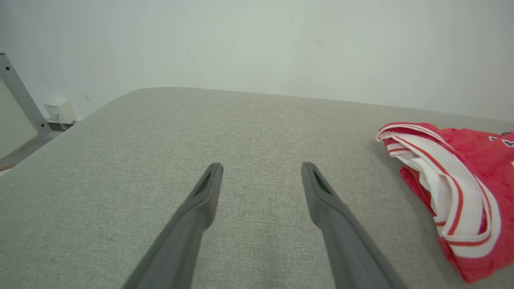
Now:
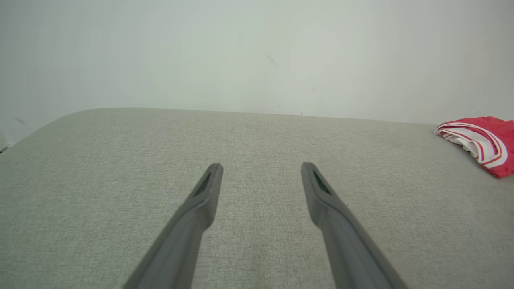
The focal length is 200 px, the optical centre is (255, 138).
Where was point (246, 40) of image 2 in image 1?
[295, 24]
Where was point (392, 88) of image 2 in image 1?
[451, 78]
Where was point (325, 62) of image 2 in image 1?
[377, 48]
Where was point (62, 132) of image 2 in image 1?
[132, 104]
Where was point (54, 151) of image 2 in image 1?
[128, 119]
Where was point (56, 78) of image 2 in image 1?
[119, 60]
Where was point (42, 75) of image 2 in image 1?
[107, 57]
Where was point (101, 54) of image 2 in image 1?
[158, 38]
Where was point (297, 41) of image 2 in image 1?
[349, 24]
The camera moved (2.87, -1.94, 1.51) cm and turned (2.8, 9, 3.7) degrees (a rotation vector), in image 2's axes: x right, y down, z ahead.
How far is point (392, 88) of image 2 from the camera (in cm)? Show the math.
In image 1: (451, 78)
Lens distortion: too large to triangulate
Estimated depth ≈ 72.2 cm
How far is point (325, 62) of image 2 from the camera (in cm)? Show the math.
In image 1: (377, 48)
Lens distortion: small
Without the rotation = (377, 48) rotated by (-2.8, -9, -3.7) degrees = (330, 60)
Parallax in x = 330 - 325 = 5 px, too small to triangulate
Estimated depth ≈ 65.4 cm
